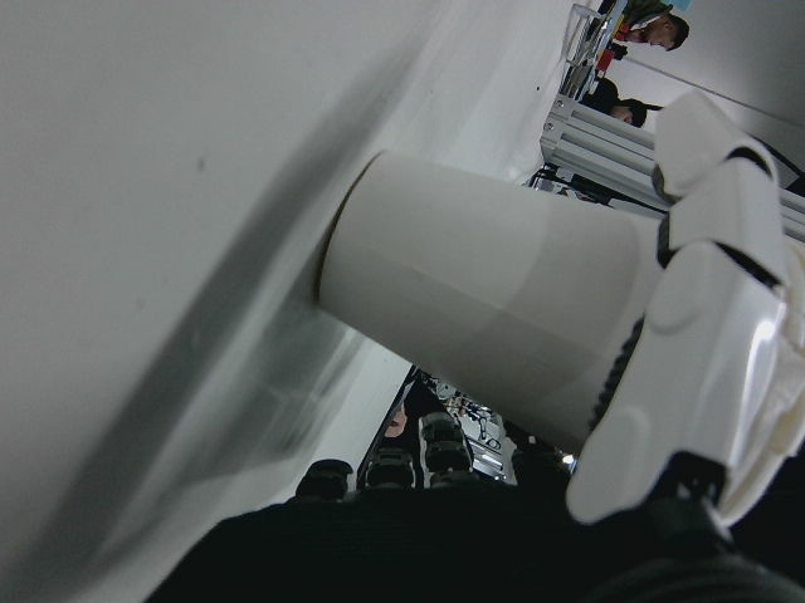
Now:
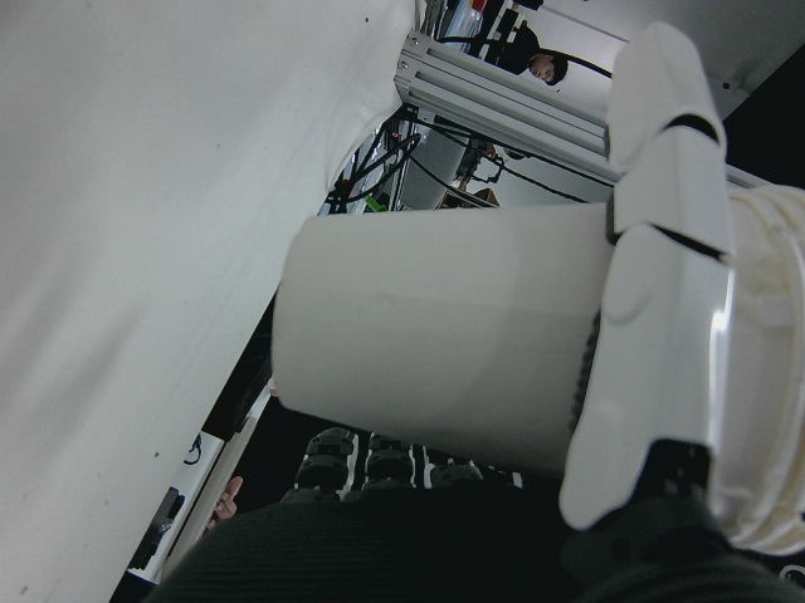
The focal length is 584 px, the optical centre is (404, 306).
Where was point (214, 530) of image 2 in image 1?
on the gripper
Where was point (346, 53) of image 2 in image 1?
[519, 120]
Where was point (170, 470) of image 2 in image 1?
hidden
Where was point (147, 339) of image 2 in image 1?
[357, 390]
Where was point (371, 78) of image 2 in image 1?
[525, 140]
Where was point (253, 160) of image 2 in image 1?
hidden
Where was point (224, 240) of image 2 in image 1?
hidden
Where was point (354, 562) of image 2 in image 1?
on the gripper
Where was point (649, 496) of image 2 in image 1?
on the gripper
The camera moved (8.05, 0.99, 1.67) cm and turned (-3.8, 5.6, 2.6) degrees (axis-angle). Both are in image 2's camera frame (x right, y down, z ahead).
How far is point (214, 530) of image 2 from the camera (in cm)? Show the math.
Same point in image 1: it moves with the camera, so can't triangulate
Estimated depth: about 9.7 cm
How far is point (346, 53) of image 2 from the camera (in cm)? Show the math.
Same point in image 1: (519, 120)
Lens distortion: small
Corrected for the turn = (519, 120) rotated by (3.8, -5.6, -2.6) degrees = (453, 75)
Parallax in x = 453 - 346 = 107 px
Pixels from centre = 453 - 404 = 49 px
Depth = (focal length * move right - pixels from centre * move ahead) / parallax = (584 * 8.05 - 49 * 1.67) / 107 = (4701.2 - 81.83) / 107 = 4619.37 / 107 = 43.2 cm
